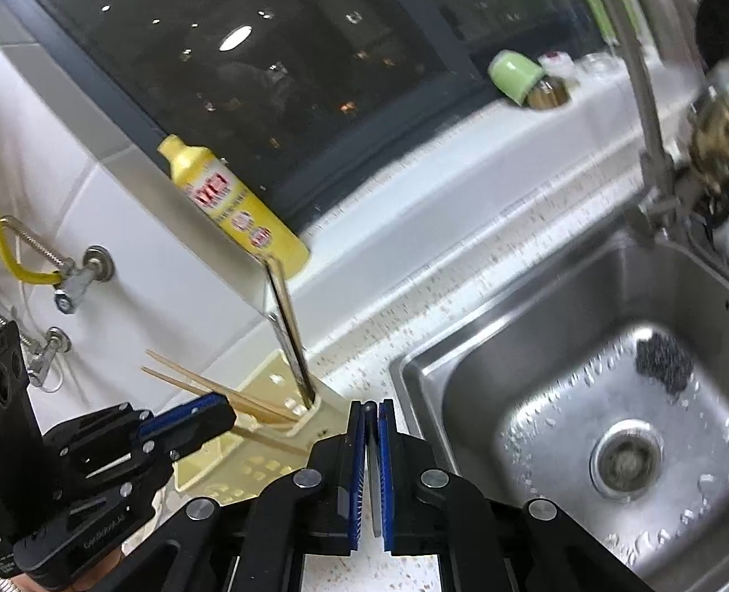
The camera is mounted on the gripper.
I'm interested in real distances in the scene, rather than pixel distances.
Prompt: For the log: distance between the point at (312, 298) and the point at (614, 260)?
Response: 392 millimetres

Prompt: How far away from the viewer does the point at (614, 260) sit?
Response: It's 347 millimetres away.

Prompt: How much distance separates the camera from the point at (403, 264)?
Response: The point at (403, 264) sits about 431 millimetres away.

